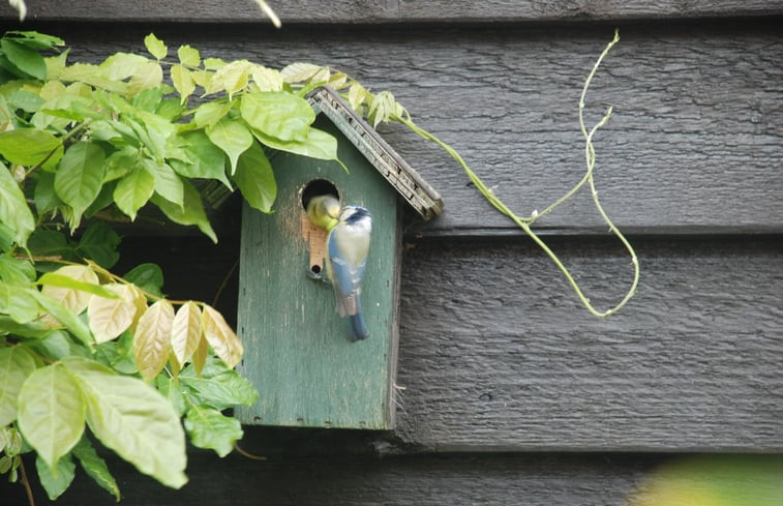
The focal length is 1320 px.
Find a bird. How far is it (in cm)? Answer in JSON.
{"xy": [350, 265], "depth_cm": 107.8}
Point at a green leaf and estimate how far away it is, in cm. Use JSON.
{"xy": [132, 421], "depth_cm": 83.3}
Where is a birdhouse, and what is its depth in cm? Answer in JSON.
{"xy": [300, 295], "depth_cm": 111.6}
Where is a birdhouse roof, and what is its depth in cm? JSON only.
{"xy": [378, 152], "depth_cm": 110.6}
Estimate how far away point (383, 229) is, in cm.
112.3
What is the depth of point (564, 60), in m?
1.19
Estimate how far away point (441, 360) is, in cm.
118.0
